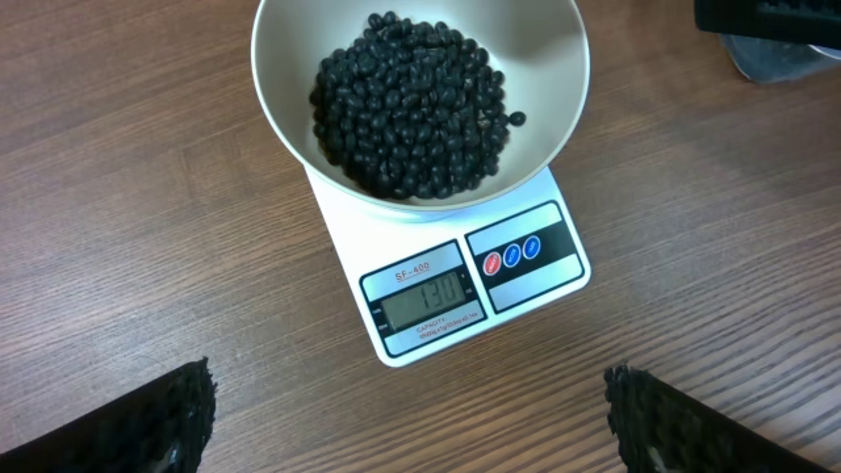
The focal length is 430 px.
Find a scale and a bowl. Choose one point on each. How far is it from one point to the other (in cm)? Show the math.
Scale: at (448, 275), depth ~ 27.4 cm
Bowl: at (530, 33), depth ~ 25.2 cm
Gap in the image plane ~ 15.3 cm
Depth gap = 27.4 - 25.2 = 2.2 cm
Total distance = sqrt(gap in the image plane**2 + depth gap**2) = sqrt(15.3**2 + 2.2**2) = 15.5 cm
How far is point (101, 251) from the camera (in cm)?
28.1
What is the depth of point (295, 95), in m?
0.244
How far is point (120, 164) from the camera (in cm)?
29.3
